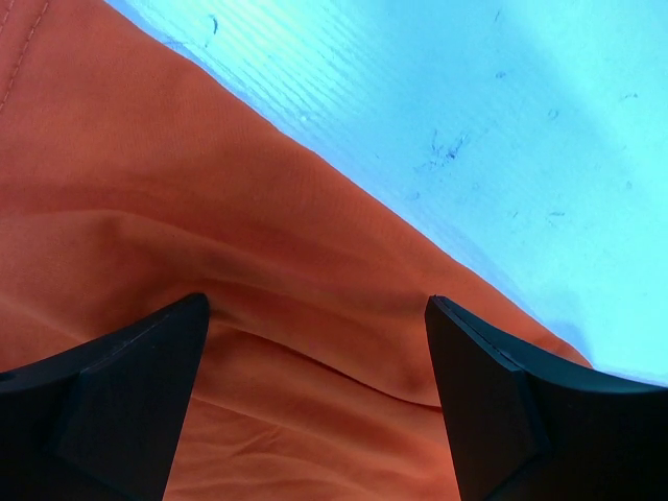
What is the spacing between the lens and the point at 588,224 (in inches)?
7.31

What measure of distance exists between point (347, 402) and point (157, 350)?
0.10m

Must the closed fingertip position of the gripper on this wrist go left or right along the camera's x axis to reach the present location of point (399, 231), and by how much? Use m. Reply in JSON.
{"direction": "right", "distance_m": 0.033}

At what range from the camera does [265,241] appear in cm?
14.7

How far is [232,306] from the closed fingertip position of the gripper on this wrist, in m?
0.03

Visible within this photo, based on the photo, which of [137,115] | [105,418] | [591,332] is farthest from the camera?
[591,332]

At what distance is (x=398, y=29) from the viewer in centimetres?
14.2

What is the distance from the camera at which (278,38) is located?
133 millimetres

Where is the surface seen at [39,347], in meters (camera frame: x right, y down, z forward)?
(-0.102, 0.031, 0.141)

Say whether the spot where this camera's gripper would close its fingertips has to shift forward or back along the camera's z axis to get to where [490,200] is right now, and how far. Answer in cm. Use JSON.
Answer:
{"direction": "forward", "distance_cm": 2.0}

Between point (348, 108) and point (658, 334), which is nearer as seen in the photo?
point (348, 108)

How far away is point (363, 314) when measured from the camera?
0.17 m

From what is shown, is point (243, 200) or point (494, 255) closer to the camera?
point (243, 200)

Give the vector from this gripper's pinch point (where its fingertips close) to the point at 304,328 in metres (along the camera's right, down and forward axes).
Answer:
(-0.005, 0.011, 0.012)

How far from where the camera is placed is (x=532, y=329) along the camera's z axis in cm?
19.3

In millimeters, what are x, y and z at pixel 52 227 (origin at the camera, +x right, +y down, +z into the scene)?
(-91, -10, 132)

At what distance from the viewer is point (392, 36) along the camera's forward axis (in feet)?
0.47

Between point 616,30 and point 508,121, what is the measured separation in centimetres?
5.7

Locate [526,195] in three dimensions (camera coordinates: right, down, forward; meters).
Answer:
(0.084, -0.026, 0.173)

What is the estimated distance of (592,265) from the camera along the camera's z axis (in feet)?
0.63

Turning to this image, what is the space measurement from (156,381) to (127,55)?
97 millimetres

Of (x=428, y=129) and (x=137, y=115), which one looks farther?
(x=428, y=129)

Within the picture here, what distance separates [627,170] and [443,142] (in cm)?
9.5

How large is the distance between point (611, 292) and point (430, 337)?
120 mm

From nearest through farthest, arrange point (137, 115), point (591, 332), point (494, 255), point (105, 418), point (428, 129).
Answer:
1. point (105, 418)
2. point (137, 115)
3. point (428, 129)
4. point (494, 255)
5. point (591, 332)

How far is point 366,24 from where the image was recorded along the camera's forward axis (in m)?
0.14

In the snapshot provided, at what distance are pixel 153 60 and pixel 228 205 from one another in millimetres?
50
